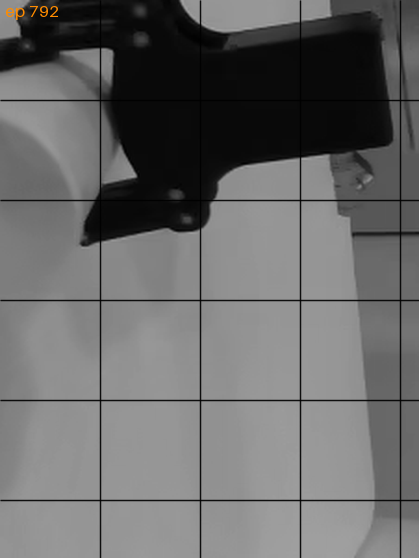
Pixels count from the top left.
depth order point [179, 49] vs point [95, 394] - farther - point [95, 394]
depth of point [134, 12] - 0.358m
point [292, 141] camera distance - 0.362m
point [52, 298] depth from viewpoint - 0.485m
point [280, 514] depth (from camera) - 0.718m
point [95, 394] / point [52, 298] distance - 0.057m
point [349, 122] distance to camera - 0.354m
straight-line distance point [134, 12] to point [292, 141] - 0.066m
